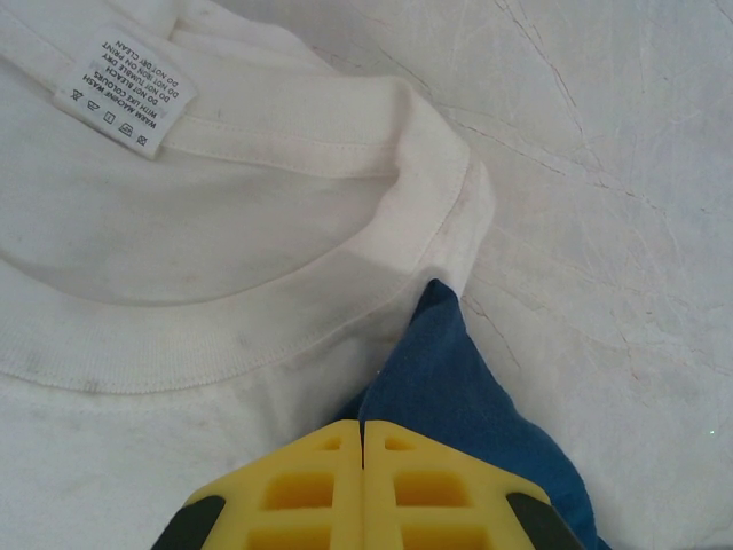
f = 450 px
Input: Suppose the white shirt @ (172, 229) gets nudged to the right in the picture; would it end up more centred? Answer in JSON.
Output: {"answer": "yes"}
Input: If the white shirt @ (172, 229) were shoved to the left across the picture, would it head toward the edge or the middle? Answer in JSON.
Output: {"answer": "the edge"}
